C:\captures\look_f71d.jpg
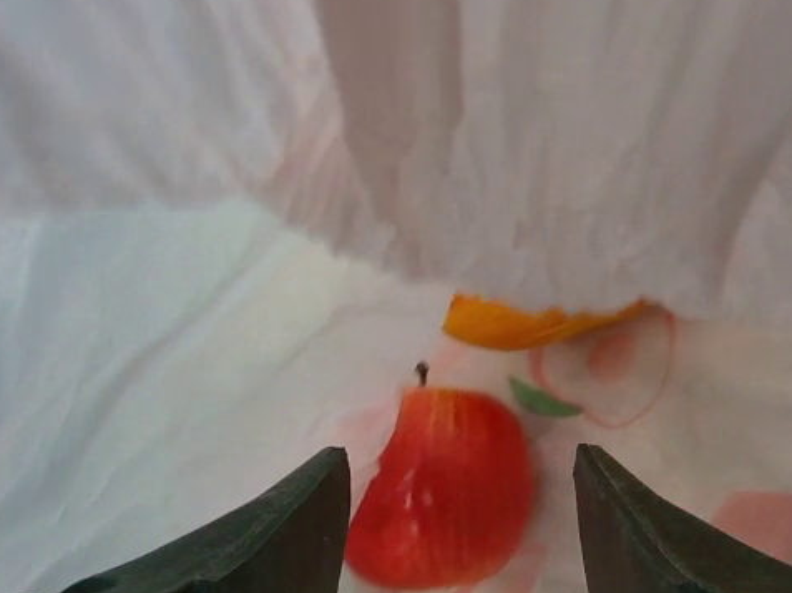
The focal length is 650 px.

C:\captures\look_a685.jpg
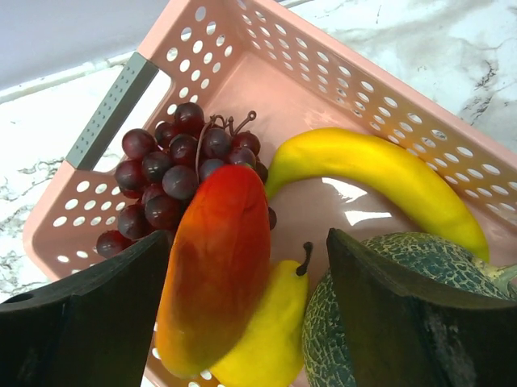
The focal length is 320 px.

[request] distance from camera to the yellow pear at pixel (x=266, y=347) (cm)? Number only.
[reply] 17.8
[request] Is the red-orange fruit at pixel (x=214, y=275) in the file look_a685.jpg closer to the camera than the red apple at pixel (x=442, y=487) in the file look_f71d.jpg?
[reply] Yes.
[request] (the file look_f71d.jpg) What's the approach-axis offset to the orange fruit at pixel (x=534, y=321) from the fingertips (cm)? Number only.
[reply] 8.6
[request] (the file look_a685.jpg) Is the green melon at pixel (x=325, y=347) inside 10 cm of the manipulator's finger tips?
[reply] Yes.
